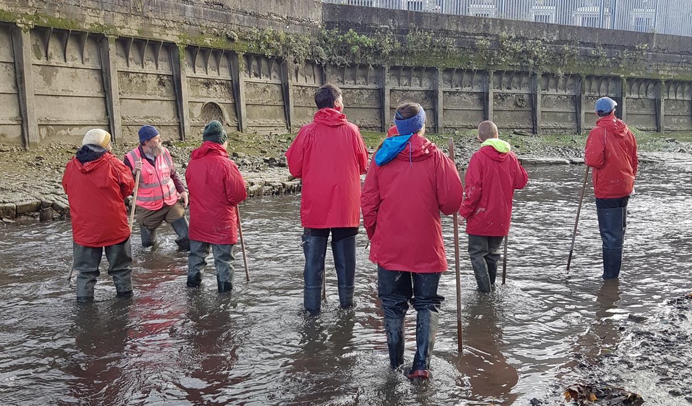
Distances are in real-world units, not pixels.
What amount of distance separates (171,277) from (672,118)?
40.4 m

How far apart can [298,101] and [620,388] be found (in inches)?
945

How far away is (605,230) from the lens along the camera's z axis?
7.38m

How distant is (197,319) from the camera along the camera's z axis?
6.03 metres

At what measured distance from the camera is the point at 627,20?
139ft

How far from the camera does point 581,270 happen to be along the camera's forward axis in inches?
314

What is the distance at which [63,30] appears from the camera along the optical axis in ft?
58.5

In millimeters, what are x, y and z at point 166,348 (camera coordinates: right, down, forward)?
(-1504, 1221, 5270)

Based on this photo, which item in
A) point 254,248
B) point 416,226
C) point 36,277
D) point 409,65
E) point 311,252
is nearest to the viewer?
point 416,226

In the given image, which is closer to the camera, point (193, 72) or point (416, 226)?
point (416, 226)

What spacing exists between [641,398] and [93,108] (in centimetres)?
1802

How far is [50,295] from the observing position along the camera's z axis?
6.86 meters

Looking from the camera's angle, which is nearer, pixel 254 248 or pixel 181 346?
pixel 181 346

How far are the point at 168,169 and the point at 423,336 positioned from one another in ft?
17.3

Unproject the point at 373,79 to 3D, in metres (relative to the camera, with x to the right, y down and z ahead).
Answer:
(1.32, -5.91, 30.22)

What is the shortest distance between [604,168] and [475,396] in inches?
156

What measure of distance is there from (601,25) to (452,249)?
1464 inches

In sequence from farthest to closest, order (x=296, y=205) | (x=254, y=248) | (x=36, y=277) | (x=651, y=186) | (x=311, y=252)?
1. (x=651, y=186)
2. (x=296, y=205)
3. (x=254, y=248)
4. (x=36, y=277)
5. (x=311, y=252)

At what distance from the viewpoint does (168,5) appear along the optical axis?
2131 centimetres

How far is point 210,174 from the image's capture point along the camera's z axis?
21.8 feet

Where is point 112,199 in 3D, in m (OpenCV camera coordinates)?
(-2.37, -0.03, 6.38)

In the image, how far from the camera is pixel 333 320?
19.7 feet

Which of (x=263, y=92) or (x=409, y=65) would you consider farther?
(x=409, y=65)
